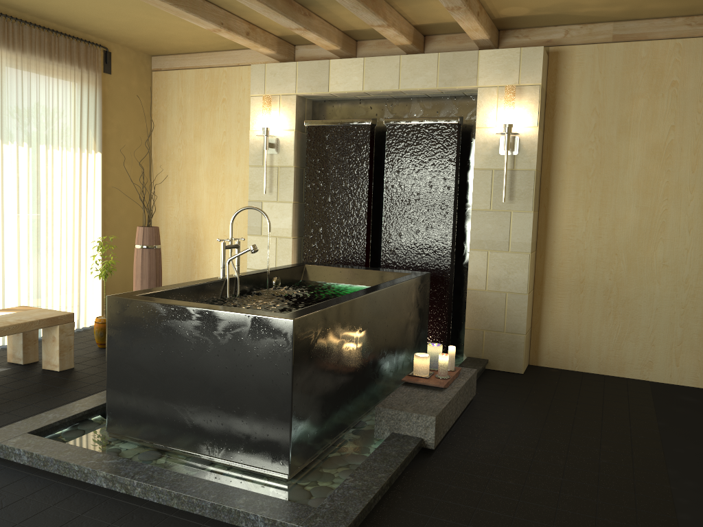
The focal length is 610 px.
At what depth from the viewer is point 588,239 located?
15.3 feet

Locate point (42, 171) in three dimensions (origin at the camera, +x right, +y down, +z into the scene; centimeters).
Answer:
(-257, -69, 508)

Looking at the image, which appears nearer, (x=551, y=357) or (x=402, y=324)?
(x=402, y=324)

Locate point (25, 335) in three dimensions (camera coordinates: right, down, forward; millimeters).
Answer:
(-2345, 583, 4382)

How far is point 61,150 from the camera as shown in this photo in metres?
5.23

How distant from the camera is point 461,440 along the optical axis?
10.8ft

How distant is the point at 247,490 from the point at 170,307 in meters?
0.93

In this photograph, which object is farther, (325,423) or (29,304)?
(29,304)

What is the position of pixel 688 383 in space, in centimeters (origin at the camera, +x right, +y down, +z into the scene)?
(247, 95, 447)

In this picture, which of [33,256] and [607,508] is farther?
[33,256]

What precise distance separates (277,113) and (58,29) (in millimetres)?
1964

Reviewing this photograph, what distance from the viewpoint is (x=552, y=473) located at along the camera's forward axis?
2916mm

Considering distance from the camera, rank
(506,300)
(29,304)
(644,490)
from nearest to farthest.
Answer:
(644,490), (506,300), (29,304)

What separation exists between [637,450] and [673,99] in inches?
101

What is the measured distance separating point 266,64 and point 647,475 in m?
4.21

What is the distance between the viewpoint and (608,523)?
2.47 m

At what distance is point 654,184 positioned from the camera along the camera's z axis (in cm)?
447

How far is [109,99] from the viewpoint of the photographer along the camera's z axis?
18.8 ft

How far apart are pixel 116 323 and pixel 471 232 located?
273 centimetres

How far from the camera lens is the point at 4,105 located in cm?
471

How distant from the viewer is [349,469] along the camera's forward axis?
2858 mm

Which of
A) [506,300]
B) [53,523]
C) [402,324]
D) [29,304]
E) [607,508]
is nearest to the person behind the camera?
[53,523]

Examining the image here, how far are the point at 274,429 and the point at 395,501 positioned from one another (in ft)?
1.99
